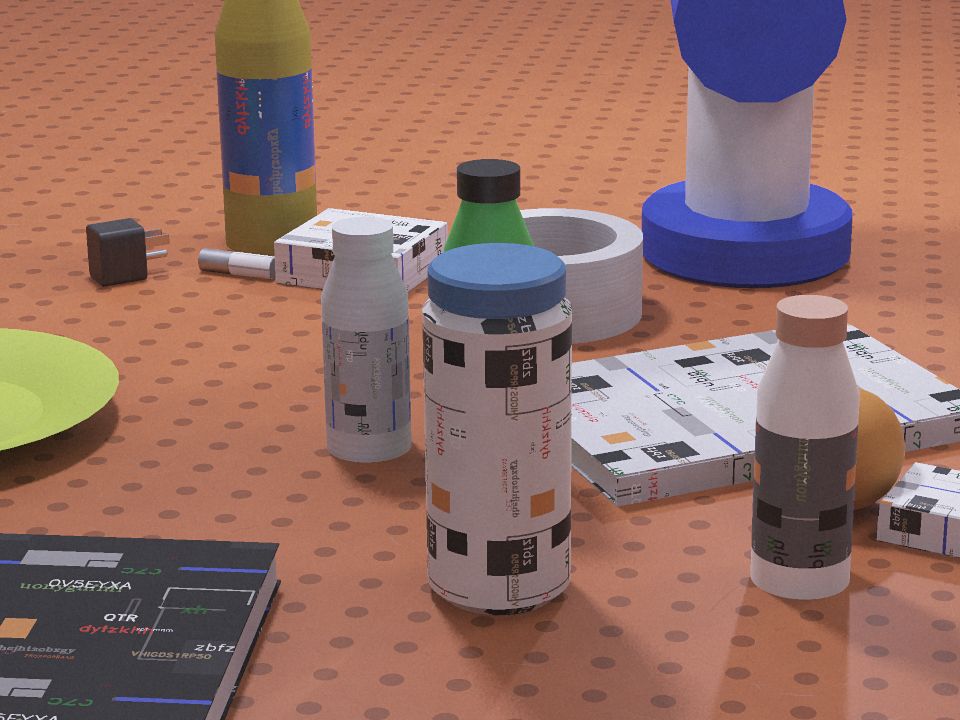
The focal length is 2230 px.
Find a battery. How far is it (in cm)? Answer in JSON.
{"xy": [237, 263], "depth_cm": 137.9}
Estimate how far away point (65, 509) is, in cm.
106.8
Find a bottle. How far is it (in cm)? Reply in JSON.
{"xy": [366, 345], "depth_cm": 109.4}
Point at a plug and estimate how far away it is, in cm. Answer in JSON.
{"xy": [121, 251], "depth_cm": 136.5}
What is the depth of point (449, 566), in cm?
95.6
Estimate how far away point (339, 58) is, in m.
1.926
